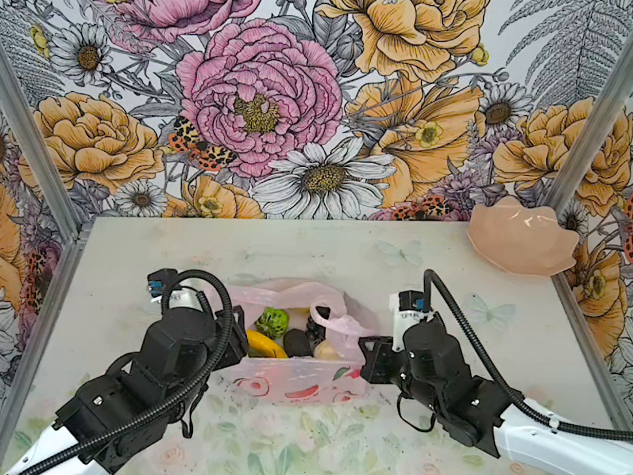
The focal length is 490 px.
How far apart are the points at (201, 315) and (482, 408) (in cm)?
35.6
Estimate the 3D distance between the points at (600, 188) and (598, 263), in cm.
16.1
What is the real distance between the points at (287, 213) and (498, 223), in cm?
52.1
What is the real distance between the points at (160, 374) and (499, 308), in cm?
83.2
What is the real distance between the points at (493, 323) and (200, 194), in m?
0.737
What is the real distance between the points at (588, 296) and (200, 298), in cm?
95.0
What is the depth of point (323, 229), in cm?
125.3
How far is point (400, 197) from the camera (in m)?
1.223
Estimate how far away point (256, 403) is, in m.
0.939
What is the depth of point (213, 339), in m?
0.516
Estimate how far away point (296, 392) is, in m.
0.865
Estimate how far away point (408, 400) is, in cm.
94.5
